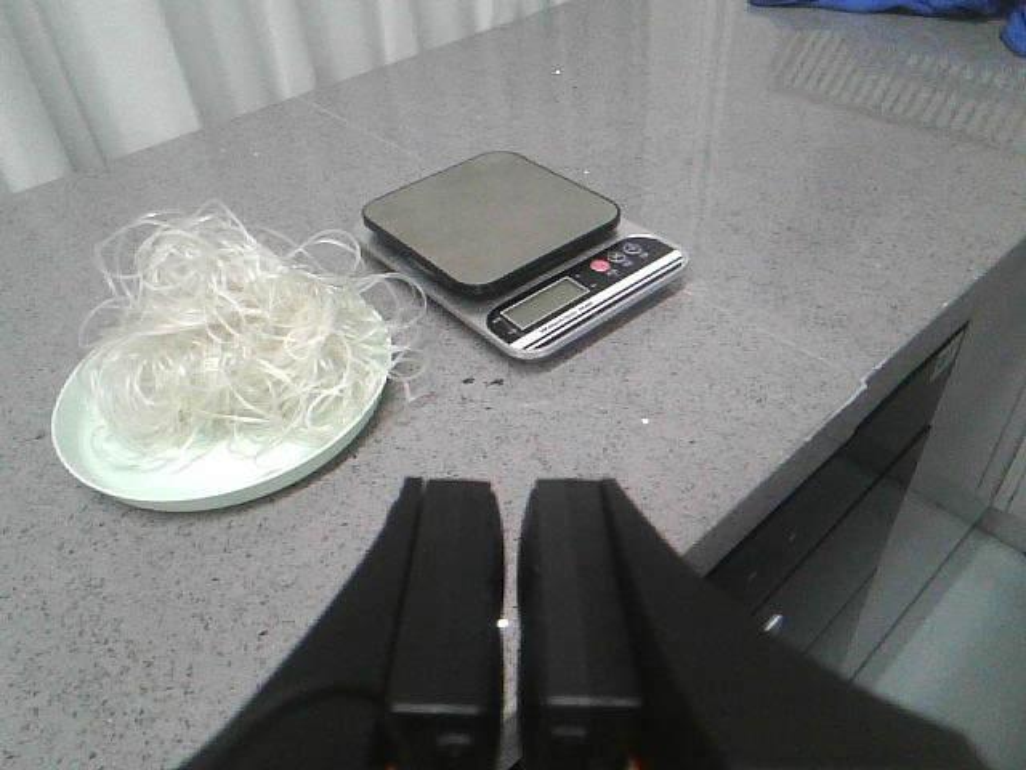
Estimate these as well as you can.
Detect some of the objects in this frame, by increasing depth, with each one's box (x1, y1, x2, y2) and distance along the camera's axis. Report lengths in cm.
- light green plate: [51, 359, 386, 512]; 39.4 cm
- white noodle pile: [80, 202, 425, 460]; 40.4 cm
- digital kitchen scale: [354, 152, 688, 359]; 48.7 cm

